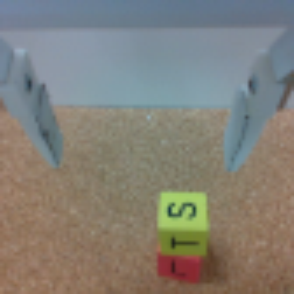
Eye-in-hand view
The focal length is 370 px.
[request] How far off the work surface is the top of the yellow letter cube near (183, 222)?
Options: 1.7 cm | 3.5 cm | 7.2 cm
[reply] 7.2 cm
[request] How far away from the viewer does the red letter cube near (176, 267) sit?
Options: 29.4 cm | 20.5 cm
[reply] 29.4 cm
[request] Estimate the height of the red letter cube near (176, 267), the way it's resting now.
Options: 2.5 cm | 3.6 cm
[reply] 3.6 cm
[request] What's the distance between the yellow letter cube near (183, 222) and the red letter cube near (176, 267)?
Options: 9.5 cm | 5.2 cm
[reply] 5.2 cm
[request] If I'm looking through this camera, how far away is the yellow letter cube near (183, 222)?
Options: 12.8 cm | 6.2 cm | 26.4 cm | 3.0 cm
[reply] 26.4 cm
